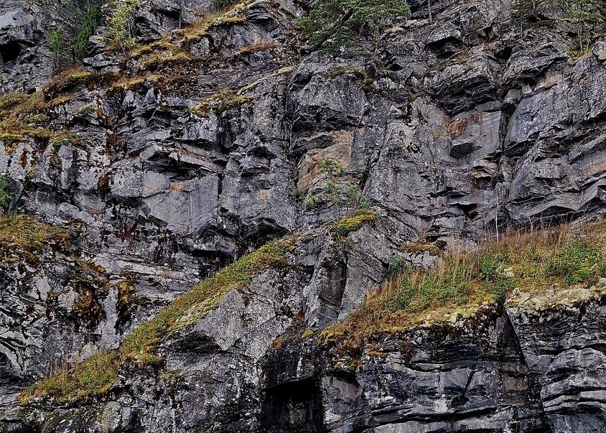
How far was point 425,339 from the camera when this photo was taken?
18.3m

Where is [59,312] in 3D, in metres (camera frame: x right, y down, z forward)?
(-10.24, 4.01, 25.12)

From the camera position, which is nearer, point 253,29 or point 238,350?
point 238,350

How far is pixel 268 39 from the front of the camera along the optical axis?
36.0 m

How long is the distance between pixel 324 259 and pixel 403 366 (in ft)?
20.2

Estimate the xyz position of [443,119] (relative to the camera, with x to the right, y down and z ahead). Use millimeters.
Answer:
(7219, -4983, 28500)

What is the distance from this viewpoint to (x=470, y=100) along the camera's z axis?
28.0m

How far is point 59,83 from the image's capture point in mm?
35676

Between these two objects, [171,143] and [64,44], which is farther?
[64,44]

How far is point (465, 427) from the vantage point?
55.1 feet

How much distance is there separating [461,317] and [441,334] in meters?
0.88

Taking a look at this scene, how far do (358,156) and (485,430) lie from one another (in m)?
15.0

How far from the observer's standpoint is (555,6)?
29.3 m

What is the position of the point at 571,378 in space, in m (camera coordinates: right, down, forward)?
(7.58, 4.57, 15.87)

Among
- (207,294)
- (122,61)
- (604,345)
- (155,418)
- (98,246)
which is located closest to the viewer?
(604,345)

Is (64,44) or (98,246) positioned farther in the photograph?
(64,44)

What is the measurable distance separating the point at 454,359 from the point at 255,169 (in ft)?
50.5

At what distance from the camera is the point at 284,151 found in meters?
30.2

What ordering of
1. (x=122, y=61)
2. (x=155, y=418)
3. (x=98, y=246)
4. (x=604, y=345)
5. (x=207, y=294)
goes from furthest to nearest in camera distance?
(x=122, y=61)
(x=98, y=246)
(x=207, y=294)
(x=155, y=418)
(x=604, y=345)

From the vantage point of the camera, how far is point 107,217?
29643 millimetres

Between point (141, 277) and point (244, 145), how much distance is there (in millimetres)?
8511

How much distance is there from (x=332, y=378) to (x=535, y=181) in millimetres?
12515

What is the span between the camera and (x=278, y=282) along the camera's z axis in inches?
939
